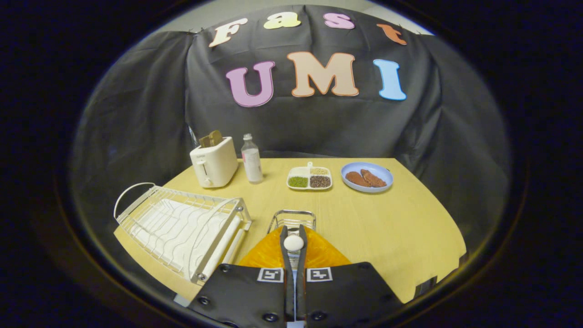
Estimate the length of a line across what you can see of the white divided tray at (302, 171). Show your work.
Actual span ≈ 15.7 cm
Edge pixels: (288, 175), (331, 175)
Apparent span = 331 − 288 = 43 px
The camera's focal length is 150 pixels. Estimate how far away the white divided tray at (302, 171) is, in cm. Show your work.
Distance from the camera = focal length × actual span / apparent span = 150 × 15.7 / 43 = 54.8 cm
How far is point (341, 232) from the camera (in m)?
0.31
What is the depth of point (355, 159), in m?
0.68
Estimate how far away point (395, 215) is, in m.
0.32
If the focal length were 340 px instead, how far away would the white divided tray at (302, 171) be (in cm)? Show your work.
Distance from the camera = focal length × actual span / apparent span = 340 × 15.7 / 43 = 124.1 cm
